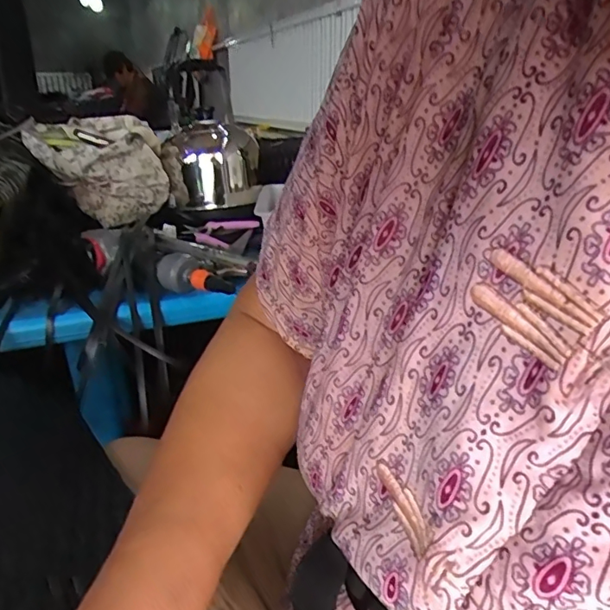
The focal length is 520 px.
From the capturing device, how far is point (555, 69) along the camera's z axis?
0.152m

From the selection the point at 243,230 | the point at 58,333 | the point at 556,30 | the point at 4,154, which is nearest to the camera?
the point at 556,30

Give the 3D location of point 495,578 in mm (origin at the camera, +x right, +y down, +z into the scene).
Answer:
(52, 74, 141)

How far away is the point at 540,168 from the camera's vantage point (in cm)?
15.2

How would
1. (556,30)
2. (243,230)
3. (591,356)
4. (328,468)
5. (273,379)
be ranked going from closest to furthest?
(591,356), (556,30), (328,468), (273,379), (243,230)

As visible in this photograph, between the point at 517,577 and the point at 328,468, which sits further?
the point at 328,468

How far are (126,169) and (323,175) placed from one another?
790 millimetres

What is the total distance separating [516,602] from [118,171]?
0.952 meters

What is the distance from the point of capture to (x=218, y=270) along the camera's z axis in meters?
0.737

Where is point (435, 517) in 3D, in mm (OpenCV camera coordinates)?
(39, 64, 156)

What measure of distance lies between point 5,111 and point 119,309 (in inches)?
25.87

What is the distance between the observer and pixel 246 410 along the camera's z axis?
11.70 inches

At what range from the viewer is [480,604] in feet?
0.473

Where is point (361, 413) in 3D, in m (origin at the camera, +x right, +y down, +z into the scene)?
(0.023, 0.045, 0.214)

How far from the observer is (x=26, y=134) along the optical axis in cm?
90.2

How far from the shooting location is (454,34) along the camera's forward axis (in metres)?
0.188

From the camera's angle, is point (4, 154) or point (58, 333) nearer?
point (58, 333)

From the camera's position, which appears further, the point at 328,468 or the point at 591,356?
the point at 328,468

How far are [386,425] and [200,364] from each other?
0.574 ft

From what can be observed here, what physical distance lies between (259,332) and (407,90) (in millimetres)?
179

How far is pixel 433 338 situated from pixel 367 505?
6.8cm

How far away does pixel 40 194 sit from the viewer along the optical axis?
867 millimetres

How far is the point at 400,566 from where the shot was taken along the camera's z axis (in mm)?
164
